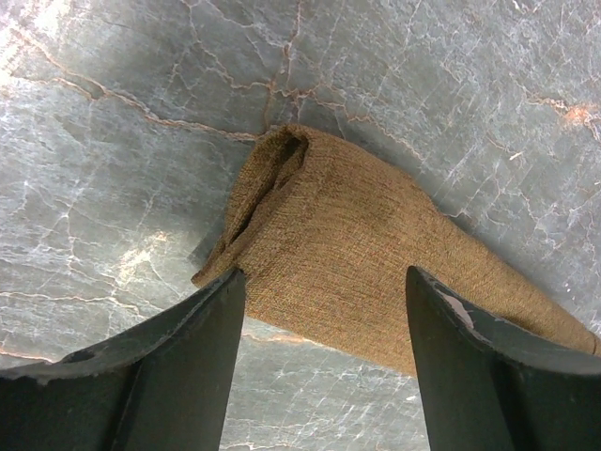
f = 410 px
How far away does point (231, 396) sit from the point where this was shot?
a. 21.4 cm
b. 42.0 cm
c. 82.4 cm
Answer: a. 21.4 cm
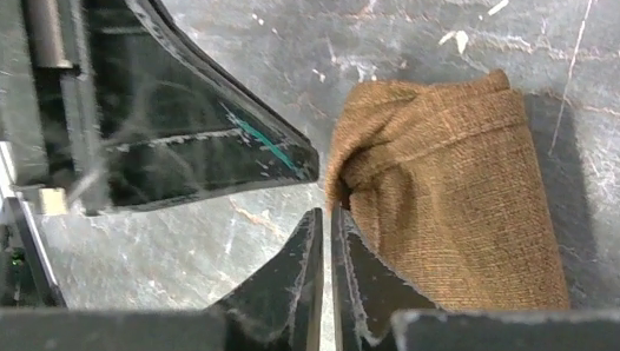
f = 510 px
How far away does point (25, 279) sit from the point where this was shot?
a. 24.1 cm
b. 12.4 cm
c. 46.8 cm
d. 90.9 cm
Answer: c. 46.8 cm
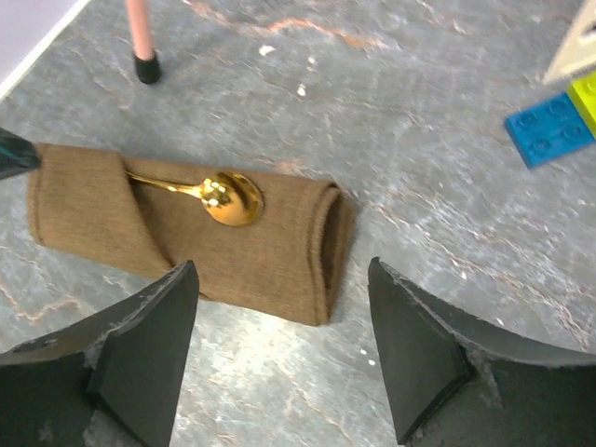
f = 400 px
How far away does point (16, 19) sit from the point where this was shot?
a. 135.1 cm
b. 72.6 cm
c. 251.4 cm
d. 39.0 cm
Answer: d. 39.0 cm
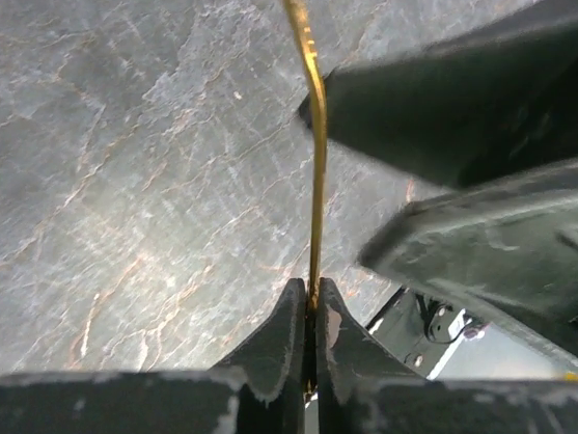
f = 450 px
How far away does point (544, 303) sit from the point where this was shot?
a. 20.9 cm
b. 10.3 cm
c. 5.1 cm
Answer: b. 10.3 cm
